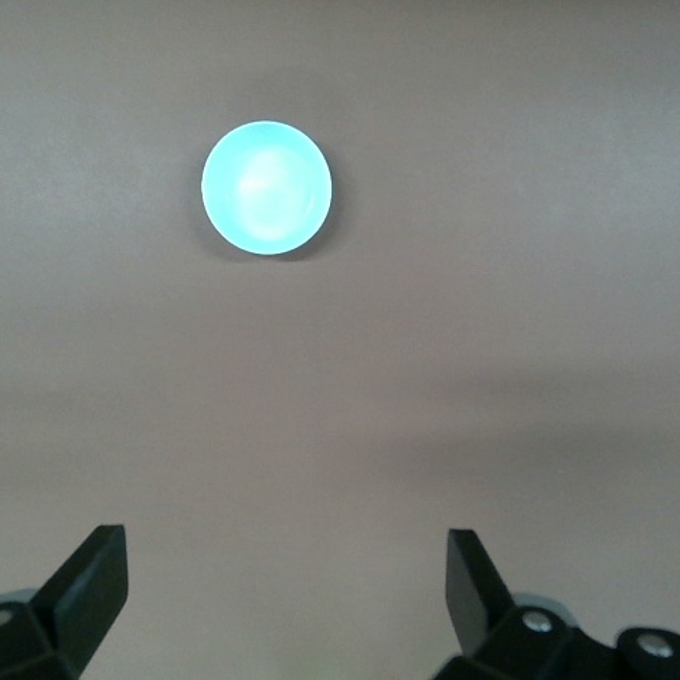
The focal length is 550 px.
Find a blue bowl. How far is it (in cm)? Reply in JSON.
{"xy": [265, 177], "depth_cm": 54.2}
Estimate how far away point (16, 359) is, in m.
0.568
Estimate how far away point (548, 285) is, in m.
0.572
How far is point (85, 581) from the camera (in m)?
0.124
